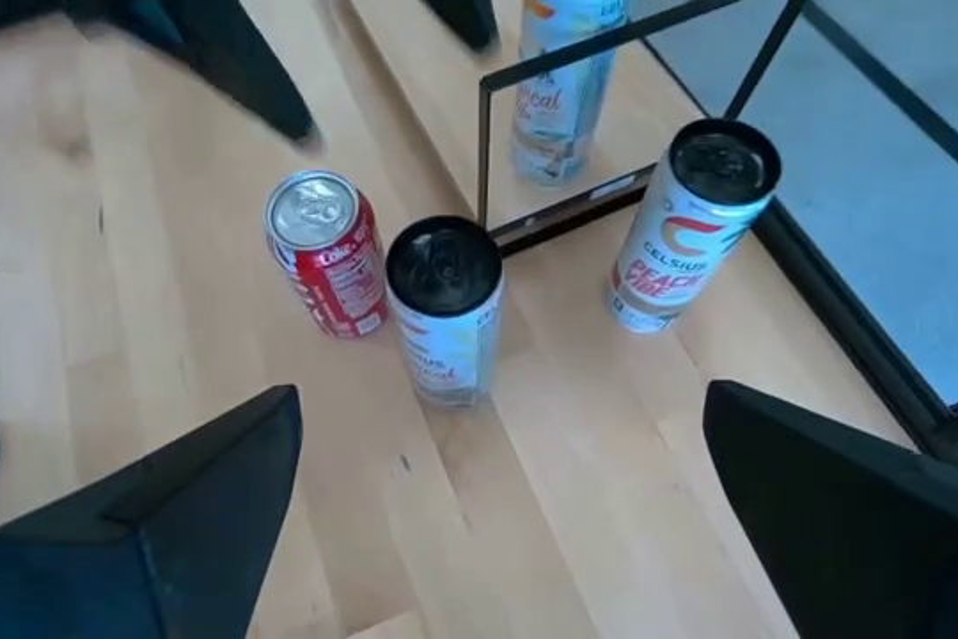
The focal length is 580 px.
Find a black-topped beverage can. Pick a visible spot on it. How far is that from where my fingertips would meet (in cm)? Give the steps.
Where the fingertips would meet: at (500, 417), depth ~ 10.9 cm
Black-topped beverage can: at (442, 258), depth ~ 26.8 cm
Ahead = object depth - fingertip depth = 26.8 - 10.9 = 15.9 cm
Right of the fingertips ~ -1.1 cm
Down from the fingertips ~ -4.7 cm
Total distance = sqrt(ahead**2 + right**2 + down**2) = sqrt(15.9**2 + (-1.1)**2 + (-4.7)**2) = 16.6 cm
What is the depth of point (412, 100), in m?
0.46
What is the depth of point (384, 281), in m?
0.38
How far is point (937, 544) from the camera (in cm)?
6.2
